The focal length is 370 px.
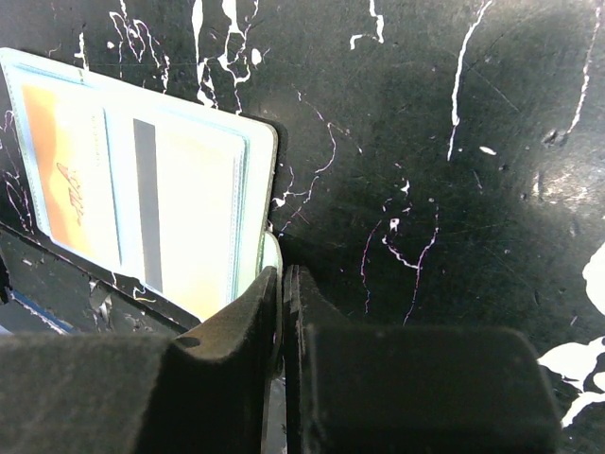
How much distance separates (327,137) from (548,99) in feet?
0.205

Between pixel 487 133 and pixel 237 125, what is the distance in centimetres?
8.3

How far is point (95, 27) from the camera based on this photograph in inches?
6.02

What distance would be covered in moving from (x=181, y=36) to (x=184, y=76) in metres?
0.014

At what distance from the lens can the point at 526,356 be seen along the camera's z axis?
0.107ft

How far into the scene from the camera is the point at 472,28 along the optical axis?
3.71 inches

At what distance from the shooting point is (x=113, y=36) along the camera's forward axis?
15.0 cm

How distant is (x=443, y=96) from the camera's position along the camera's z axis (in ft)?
0.339

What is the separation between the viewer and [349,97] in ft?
0.379

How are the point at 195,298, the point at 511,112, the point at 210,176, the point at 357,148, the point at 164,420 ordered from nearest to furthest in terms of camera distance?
the point at 164,420 < the point at 511,112 < the point at 357,148 < the point at 210,176 < the point at 195,298

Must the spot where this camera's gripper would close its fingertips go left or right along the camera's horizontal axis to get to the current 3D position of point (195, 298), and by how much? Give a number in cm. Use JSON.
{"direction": "left", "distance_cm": 4.6}

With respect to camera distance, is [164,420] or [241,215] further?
[241,215]

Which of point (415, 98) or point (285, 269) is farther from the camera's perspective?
point (285, 269)

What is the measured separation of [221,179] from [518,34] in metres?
0.105

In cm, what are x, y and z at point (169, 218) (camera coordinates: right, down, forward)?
(-6.0, -0.5, 16.7)

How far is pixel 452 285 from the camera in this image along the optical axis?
124mm

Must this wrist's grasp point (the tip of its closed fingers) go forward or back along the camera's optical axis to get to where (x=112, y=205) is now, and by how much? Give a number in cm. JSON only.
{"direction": "forward", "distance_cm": 3.1}

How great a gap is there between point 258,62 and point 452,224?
8.3cm

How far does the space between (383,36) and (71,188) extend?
0.170 m

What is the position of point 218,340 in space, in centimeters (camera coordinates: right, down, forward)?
(-1.7, 2.2, 7.3)

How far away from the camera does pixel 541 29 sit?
88 millimetres

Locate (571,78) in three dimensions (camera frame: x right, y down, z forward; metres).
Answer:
(0.065, -0.037, 0.089)

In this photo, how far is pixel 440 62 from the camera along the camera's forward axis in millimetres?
100

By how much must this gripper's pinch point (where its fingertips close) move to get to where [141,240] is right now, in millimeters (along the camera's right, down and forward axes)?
(-71, -12, 33)

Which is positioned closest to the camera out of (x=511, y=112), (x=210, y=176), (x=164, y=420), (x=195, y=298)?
(x=164, y=420)

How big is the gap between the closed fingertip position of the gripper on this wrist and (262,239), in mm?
16

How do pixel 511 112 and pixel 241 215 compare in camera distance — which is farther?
pixel 241 215
